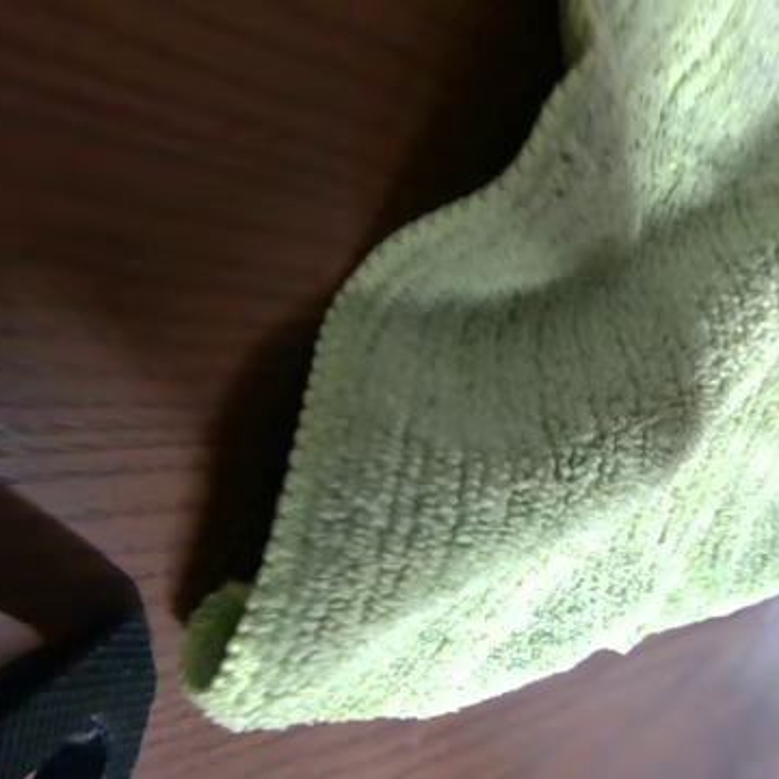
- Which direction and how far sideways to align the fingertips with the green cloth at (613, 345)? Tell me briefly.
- Estimate: 28 mm to the right.
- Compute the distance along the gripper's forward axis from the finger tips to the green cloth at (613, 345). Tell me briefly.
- 42 mm along the approach axis.
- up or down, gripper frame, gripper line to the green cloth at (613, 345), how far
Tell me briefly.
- Looks like 26 mm up.
